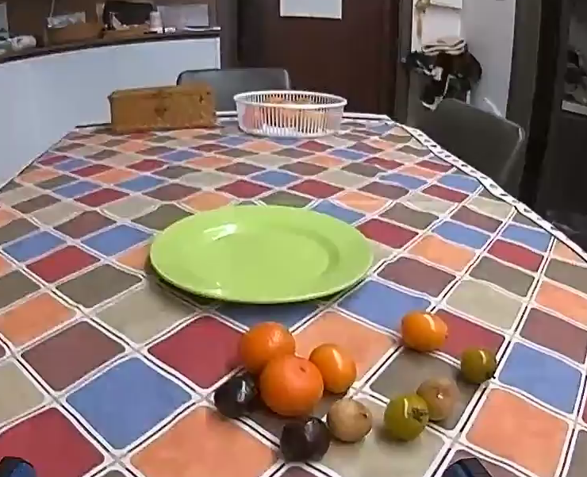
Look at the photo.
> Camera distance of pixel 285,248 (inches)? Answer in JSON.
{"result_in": 20.2}
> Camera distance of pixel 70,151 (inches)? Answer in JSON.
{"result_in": 38.3}
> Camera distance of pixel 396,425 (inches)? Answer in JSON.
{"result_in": 10.8}
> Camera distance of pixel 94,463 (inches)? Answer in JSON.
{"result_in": 9.8}
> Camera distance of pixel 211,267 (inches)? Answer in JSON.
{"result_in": 18.5}
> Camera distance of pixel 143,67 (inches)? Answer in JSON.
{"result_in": 79.1}
